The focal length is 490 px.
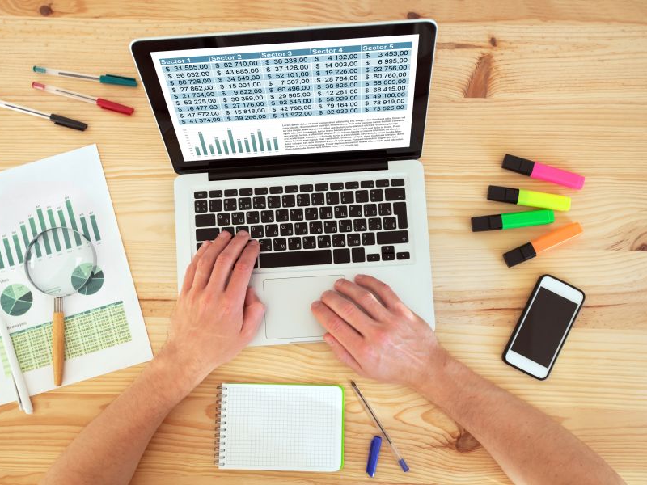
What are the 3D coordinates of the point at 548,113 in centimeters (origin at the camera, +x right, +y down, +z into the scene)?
(44, -25, 96)

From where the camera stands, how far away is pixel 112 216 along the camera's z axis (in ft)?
3.12

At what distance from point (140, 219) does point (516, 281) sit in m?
0.73

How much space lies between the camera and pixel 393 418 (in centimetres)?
90

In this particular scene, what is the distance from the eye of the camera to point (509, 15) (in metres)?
0.97

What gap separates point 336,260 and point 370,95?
0.29 m

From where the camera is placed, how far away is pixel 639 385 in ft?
2.93

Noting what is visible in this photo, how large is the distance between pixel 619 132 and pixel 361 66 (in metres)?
0.54

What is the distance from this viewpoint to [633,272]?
3.03ft

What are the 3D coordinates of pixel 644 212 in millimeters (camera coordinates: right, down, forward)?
(605, -56, 937)

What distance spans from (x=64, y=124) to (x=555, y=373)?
1041mm

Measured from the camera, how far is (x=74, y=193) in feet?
3.13

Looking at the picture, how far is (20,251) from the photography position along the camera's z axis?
0.95 m

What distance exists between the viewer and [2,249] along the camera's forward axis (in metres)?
0.94

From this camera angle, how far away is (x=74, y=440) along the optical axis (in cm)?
87

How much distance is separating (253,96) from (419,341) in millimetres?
510

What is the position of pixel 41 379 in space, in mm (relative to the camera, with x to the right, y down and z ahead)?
(-530, 258, 916)

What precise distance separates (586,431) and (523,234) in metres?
0.37
